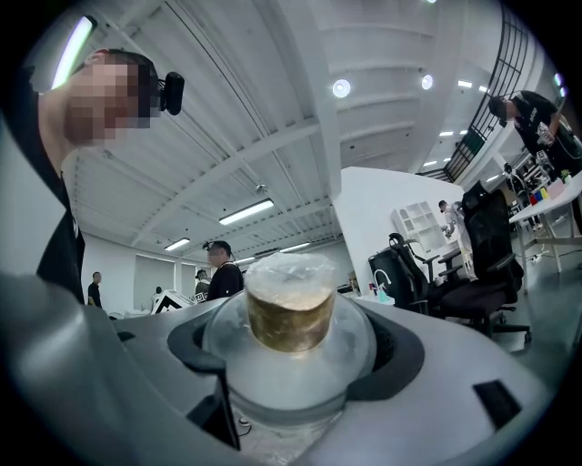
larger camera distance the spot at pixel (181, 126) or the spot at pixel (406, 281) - The spot at pixel (406, 281)
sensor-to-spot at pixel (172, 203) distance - 2.03 m
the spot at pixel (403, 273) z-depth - 1.46 m
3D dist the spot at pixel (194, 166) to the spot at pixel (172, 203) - 0.92 m
